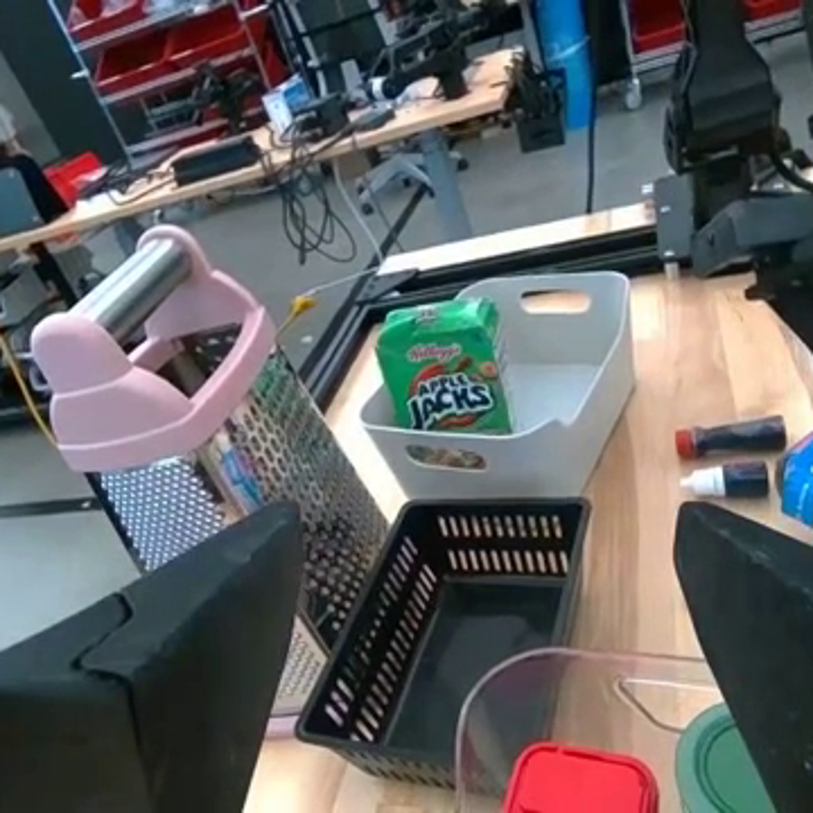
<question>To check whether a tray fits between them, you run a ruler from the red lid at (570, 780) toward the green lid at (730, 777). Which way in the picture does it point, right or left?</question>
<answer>Right.</answer>
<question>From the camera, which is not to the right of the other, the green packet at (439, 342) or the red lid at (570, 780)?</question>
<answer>The green packet.</answer>
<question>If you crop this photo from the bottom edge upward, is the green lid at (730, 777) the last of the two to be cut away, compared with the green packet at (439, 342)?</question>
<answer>No.</answer>
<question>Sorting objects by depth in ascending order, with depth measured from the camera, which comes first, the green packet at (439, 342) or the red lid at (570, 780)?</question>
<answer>The red lid.</answer>
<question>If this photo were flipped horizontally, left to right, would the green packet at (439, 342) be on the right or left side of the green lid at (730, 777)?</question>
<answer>Right.</answer>
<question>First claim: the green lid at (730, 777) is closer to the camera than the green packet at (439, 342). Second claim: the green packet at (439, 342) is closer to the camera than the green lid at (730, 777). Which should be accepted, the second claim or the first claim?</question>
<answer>The first claim.</answer>
